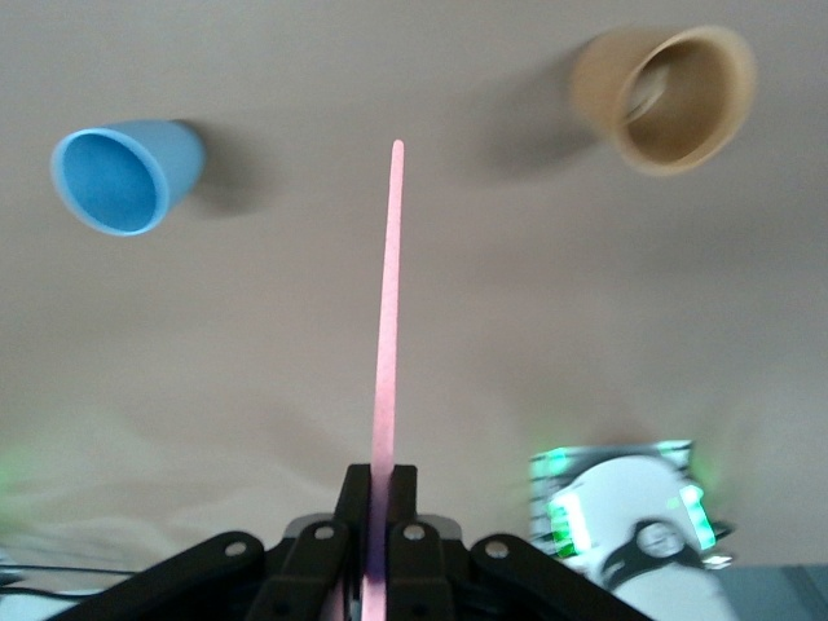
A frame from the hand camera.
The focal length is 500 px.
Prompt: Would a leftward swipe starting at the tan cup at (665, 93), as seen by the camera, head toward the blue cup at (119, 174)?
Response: Yes.

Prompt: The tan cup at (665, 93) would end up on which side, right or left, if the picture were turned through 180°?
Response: Left.

